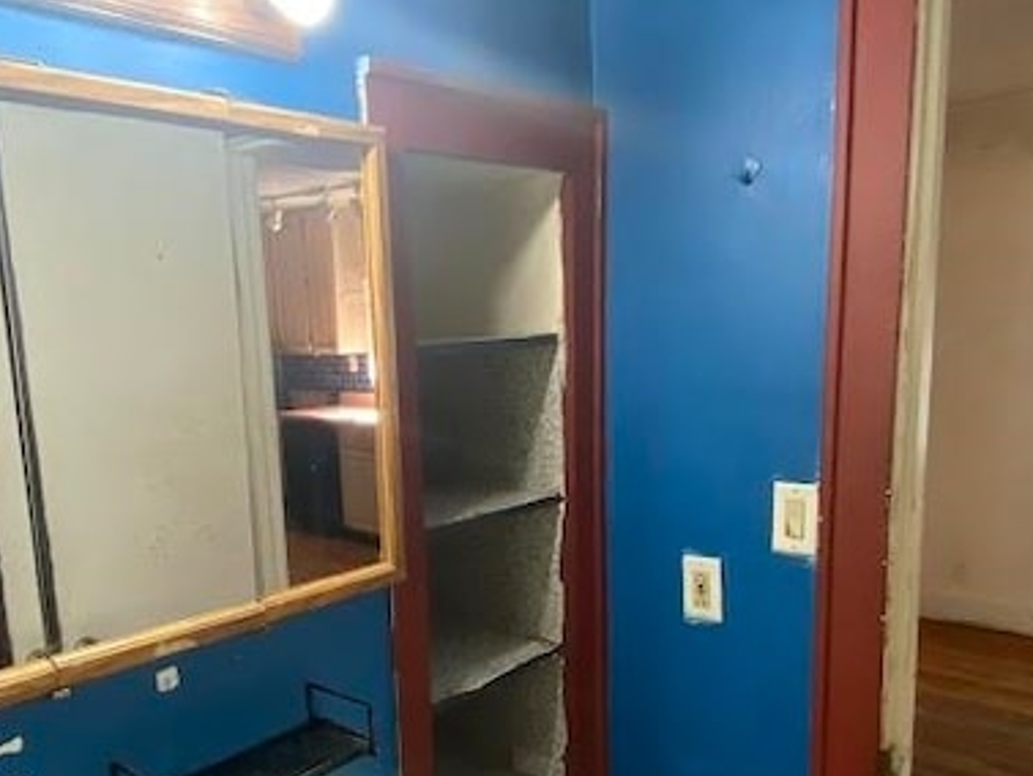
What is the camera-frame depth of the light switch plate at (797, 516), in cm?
154.5
